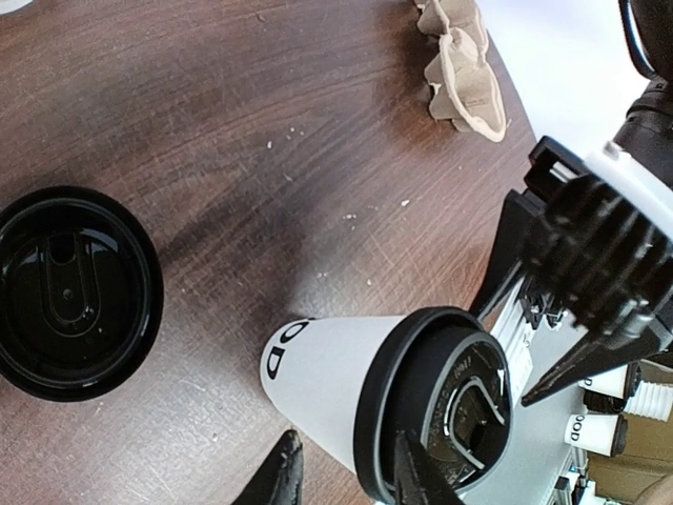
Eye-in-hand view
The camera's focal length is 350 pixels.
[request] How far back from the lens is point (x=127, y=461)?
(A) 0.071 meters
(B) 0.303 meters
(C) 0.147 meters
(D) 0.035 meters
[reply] C
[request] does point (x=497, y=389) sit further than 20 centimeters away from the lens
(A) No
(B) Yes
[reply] A
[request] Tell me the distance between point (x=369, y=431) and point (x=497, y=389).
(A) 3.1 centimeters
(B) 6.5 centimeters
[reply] B
